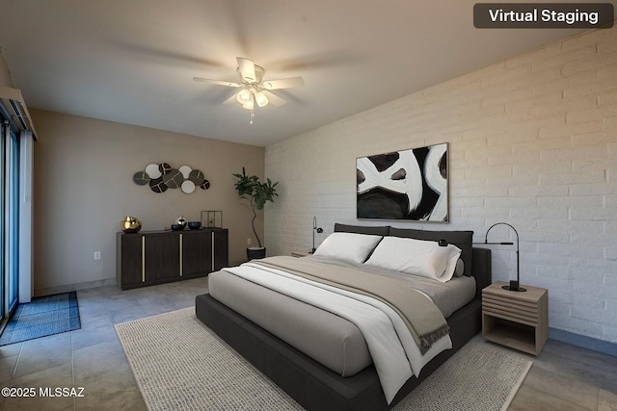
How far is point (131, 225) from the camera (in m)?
4.262
